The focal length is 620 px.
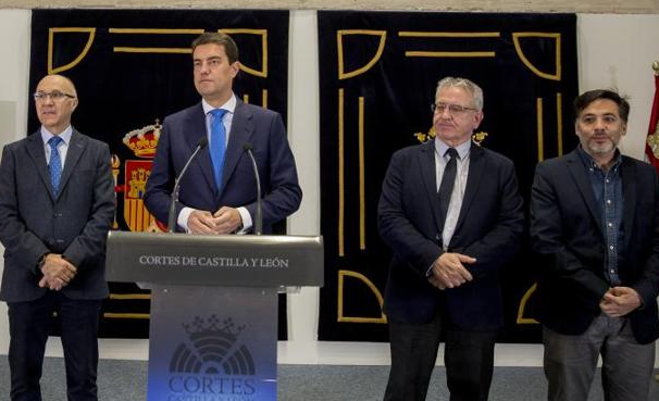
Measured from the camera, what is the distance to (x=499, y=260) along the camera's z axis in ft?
7.50

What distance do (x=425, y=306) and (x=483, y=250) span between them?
297 mm

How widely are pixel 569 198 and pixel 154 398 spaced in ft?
5.26

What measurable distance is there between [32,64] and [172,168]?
2.43m

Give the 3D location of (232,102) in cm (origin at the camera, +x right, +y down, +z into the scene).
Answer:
(-37, -37, 235)

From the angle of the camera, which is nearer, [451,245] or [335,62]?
[451,245]

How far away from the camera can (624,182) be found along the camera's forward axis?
7.64ft

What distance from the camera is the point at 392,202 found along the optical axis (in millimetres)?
2444

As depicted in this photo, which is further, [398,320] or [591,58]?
[591,58]

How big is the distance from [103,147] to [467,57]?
97.2 inches

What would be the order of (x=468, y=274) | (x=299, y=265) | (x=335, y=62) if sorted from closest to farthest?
1. (x=299, y=265)
2. (x=468, y=274)
3. (x=335, y=62)

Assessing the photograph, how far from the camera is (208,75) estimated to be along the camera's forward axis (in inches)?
88.0

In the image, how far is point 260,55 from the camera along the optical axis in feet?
13.7

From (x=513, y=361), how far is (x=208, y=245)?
10.4ft

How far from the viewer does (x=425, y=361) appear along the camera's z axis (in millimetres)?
2327

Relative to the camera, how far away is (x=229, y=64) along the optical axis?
2.29 metres

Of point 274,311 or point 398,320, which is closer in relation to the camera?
point 274,311

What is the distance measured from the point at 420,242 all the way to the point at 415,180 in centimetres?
26

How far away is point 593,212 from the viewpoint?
228 cm

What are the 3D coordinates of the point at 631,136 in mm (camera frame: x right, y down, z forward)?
(2045, -435, 4210)

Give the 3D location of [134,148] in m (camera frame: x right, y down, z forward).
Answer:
(-1.30, -0.35, 4.15)

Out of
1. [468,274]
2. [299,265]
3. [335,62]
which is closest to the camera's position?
[299,265]

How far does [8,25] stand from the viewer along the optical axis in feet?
13.9
